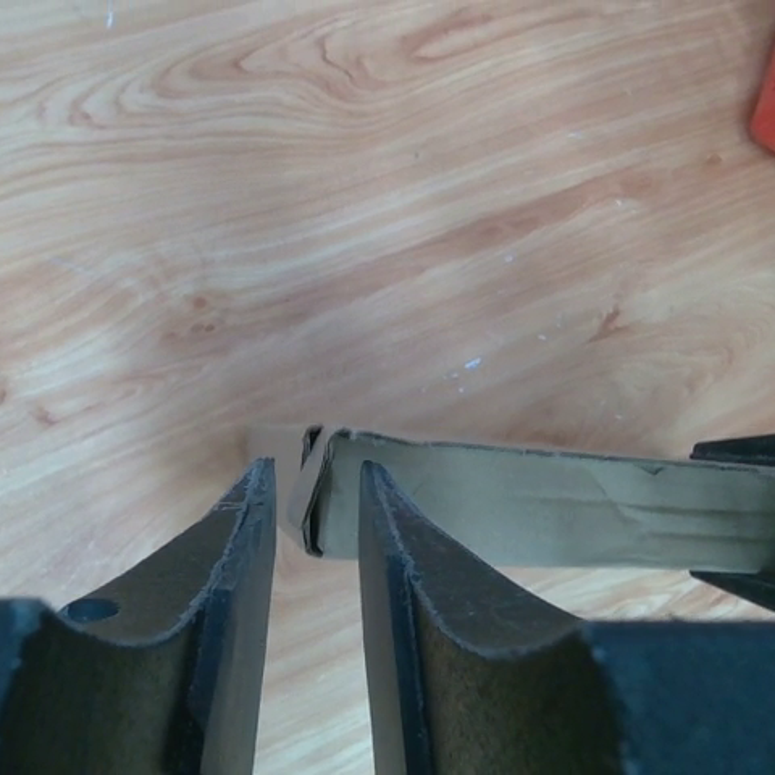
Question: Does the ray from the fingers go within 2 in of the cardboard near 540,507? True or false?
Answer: false

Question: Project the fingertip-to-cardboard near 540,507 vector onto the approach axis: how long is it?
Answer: 0.3 in

